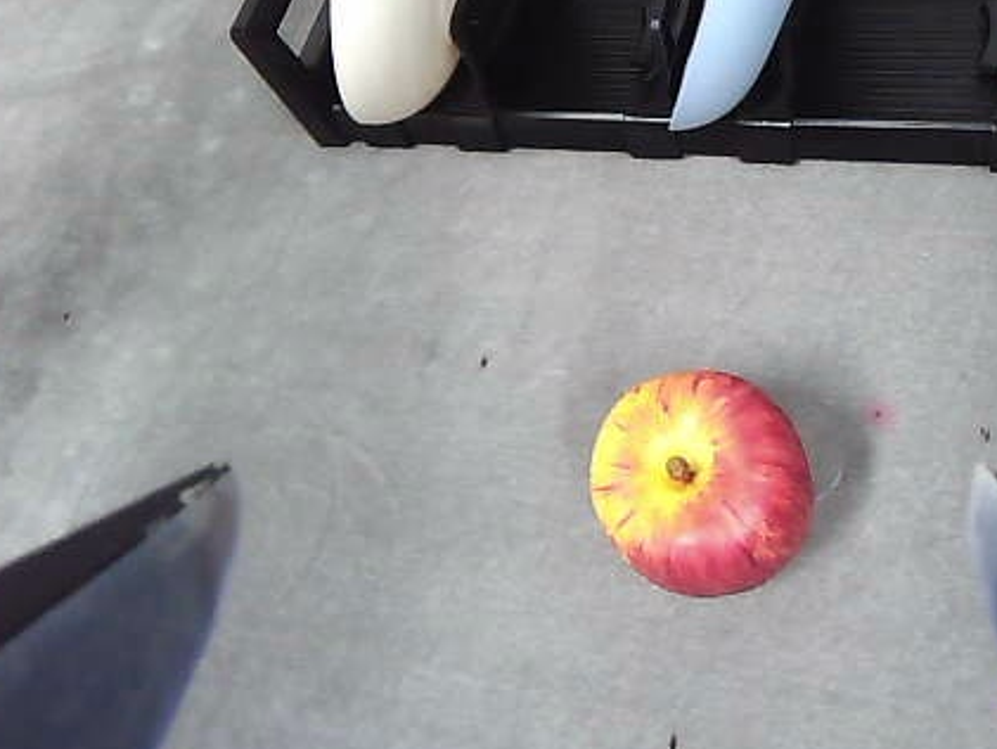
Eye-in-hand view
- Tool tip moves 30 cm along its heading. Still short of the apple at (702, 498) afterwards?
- No
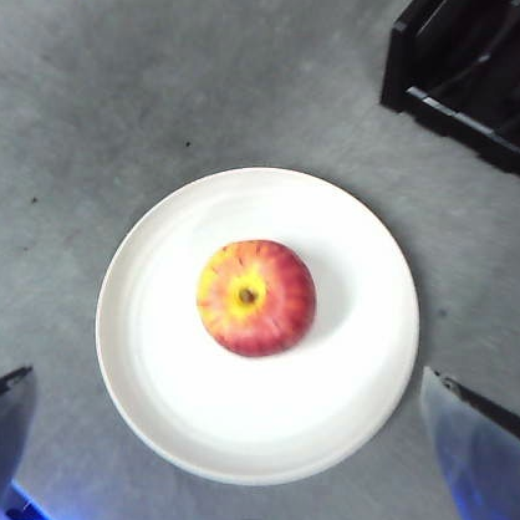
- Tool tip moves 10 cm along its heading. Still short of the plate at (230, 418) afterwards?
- Yes
